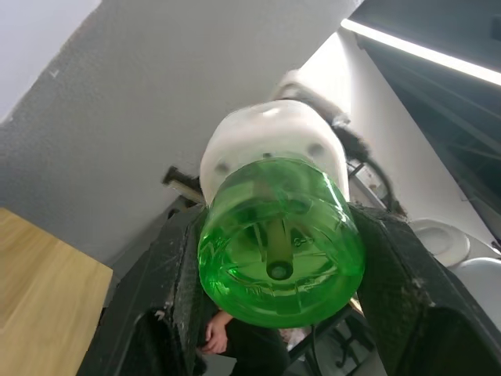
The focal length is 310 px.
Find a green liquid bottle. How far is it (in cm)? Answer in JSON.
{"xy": [280, 248], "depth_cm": 7.8}
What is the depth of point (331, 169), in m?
0.118
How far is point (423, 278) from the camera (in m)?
0.062
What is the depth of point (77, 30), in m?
0.561
